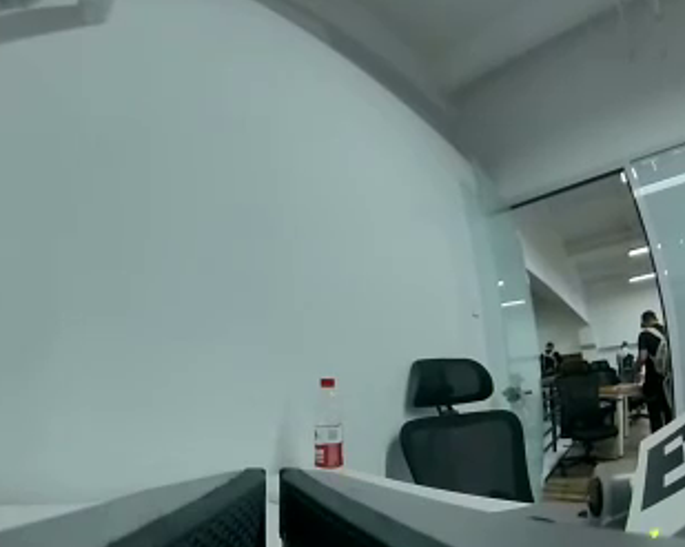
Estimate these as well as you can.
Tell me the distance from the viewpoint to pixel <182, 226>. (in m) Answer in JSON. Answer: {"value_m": 0.69}
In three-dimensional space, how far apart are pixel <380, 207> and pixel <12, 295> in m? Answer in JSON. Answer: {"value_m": 1.18}
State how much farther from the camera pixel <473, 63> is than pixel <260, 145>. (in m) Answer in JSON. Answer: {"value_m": 1.95}
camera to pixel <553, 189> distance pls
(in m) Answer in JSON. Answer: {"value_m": 2.83}
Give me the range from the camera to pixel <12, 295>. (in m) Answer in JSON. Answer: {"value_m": 0.40}
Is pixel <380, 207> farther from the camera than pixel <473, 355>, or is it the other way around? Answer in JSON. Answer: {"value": "pixel <473, 355>"}
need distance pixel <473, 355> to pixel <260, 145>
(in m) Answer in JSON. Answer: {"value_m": 1.34}
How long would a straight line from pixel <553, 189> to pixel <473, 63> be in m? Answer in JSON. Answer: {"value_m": 1.33}
